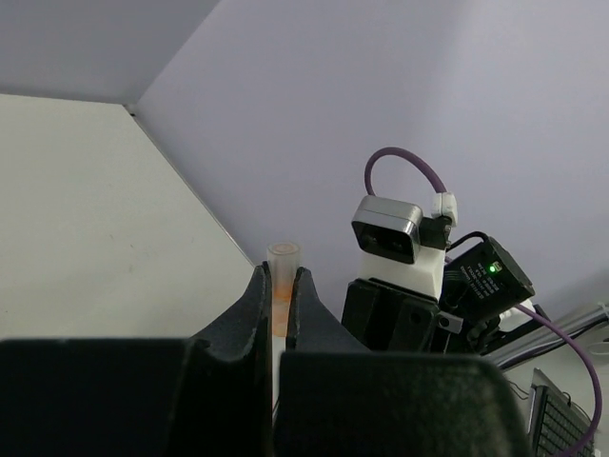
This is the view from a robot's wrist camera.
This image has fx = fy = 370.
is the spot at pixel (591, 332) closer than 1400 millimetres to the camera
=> yes
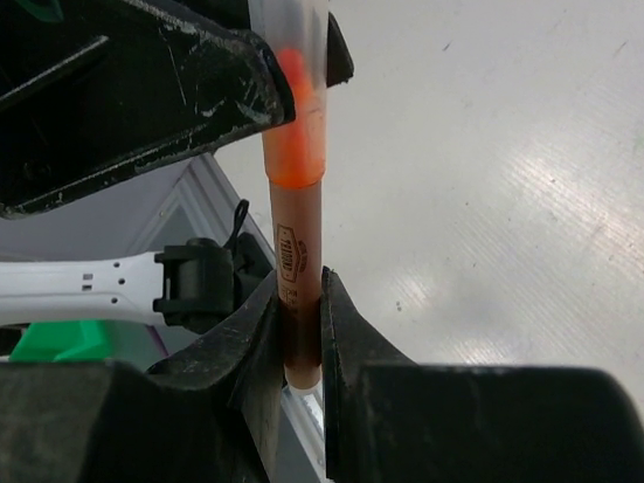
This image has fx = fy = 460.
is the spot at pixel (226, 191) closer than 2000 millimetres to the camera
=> yes
